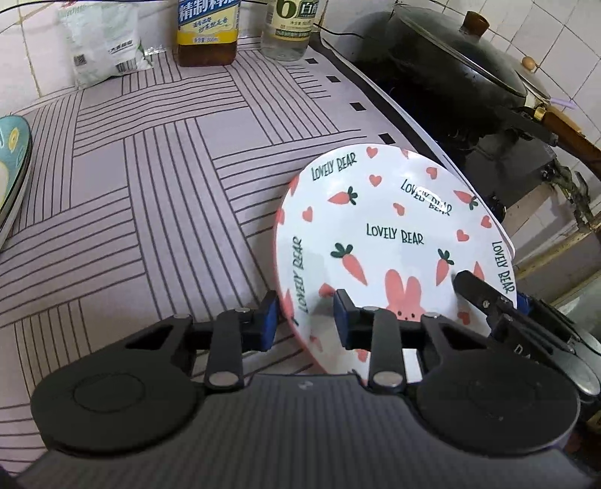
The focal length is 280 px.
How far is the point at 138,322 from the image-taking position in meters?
0.141

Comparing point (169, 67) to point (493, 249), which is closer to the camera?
point (493, 249)

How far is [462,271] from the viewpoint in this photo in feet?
0.661

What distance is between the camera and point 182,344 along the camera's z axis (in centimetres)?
7.7

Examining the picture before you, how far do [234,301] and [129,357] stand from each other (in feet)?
0.332

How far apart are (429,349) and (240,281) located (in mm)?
121

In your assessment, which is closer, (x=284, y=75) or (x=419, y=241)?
(x=419, y=241)

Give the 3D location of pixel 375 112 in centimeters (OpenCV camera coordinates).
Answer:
(8.3, -13.5, 29.3)

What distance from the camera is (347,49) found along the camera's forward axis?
1.411 feet

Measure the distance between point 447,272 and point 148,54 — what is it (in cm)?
42.3

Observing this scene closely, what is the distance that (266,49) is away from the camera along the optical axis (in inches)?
12.09

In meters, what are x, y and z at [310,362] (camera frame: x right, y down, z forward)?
(0.004, 0.077, 0.152)

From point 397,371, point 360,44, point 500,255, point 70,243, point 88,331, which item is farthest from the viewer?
point 360,44

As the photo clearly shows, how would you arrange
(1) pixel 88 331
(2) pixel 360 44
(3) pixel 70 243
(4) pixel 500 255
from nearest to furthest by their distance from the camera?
(1) pixel 88 331 → (3) pixel 70 243 → (4) pixel 500 255 → (2) pixel 360 44

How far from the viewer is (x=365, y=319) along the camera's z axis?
0.347ft

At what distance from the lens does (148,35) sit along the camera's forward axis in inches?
9.98

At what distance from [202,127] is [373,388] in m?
0.236

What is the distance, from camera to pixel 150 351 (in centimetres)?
6.6

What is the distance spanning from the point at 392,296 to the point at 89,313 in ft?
0.658

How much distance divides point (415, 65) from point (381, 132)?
12.8 centimetres

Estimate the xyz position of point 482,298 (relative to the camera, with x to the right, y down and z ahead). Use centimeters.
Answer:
(12.6, 4.8, 16.4)

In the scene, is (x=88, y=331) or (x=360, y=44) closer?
(x=88, y=331)

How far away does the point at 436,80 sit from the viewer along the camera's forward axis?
28.7 cm
